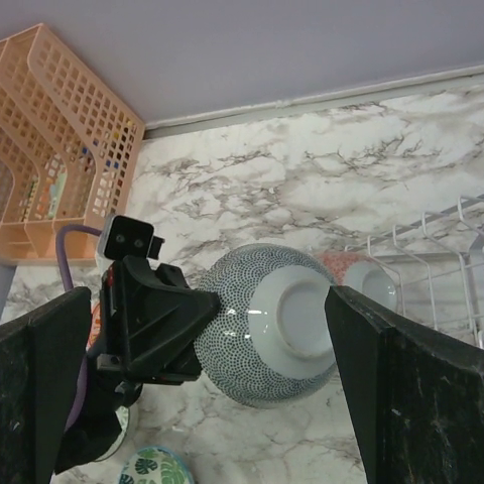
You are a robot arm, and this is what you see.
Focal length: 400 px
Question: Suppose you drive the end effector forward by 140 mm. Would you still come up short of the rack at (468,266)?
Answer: yes

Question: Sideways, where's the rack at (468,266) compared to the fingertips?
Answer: right by 304 mm

